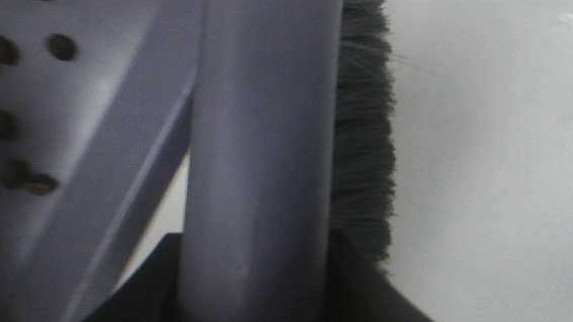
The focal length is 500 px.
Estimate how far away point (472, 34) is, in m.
0.19
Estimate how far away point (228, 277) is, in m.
0.09
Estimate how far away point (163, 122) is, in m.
0.19
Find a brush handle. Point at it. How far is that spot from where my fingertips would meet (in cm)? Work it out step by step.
Where the fingertips would meet: pixel (251, 268), depth ≈ 12.0 cm
Brush handle: pixel (254, 250), depth ≈ 9.1 cm
Forward = object depth − fingertip depth = 9.1 − 12.0 = -2.9 cm
Right of the fingertips ≈ 0.0 cm
Down from the fingertips ≈ -1.1 cm
Distance = √(forward² + right² + down²) = √((-2.9)² + 0.0² + (-1.1)²) = 3.1 cm
